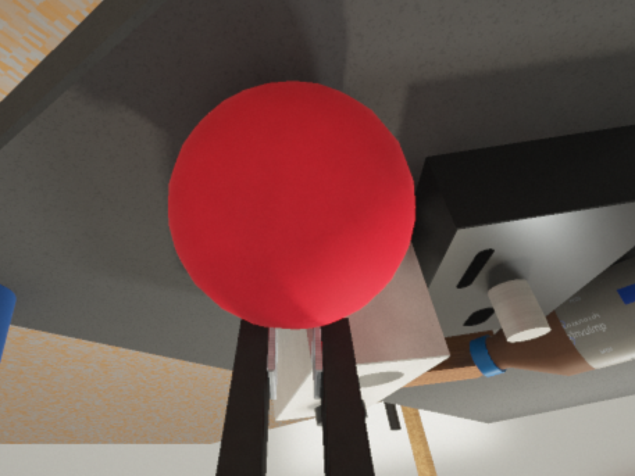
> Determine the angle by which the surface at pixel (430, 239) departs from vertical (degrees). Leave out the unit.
0
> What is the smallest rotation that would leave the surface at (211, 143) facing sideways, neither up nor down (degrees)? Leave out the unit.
0
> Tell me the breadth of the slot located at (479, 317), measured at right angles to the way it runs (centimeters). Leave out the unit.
1.4
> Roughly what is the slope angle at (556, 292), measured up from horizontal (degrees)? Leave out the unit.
0
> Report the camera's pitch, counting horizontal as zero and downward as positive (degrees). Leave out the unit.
31
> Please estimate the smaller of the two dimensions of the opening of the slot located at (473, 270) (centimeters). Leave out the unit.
0.7
